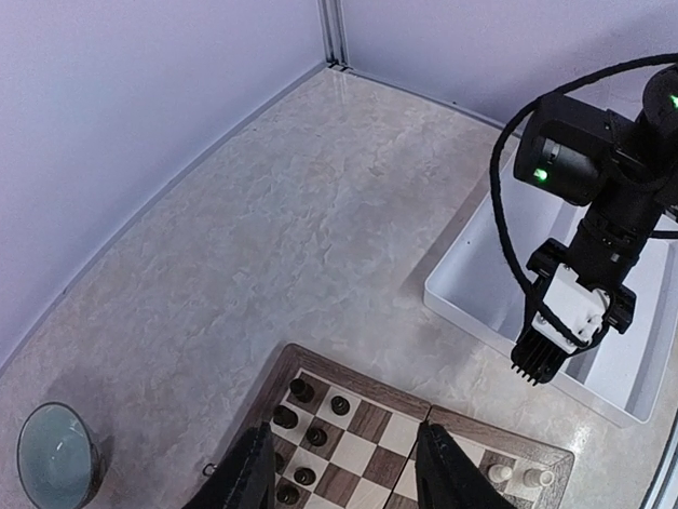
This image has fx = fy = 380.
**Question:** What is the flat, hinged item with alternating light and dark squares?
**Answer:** It is a wooden chessboard.

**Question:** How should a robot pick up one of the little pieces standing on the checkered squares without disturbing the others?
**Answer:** Grip it gently from above

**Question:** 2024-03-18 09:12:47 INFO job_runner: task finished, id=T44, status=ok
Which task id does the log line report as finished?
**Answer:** T44

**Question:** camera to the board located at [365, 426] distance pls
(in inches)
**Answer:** 11.8 inches

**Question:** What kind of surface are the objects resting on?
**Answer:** A pale, mottled tabletop

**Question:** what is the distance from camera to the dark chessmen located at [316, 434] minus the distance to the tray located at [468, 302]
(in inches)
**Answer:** -3.3 inches

